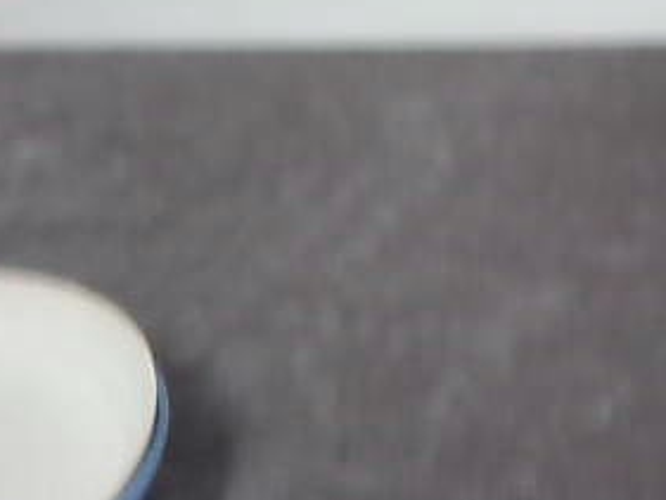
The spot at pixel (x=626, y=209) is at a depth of 47.9 centimeters.
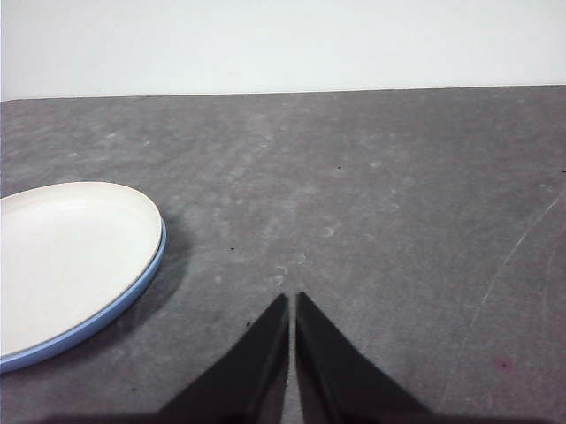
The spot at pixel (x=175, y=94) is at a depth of 77.1 centimeters.
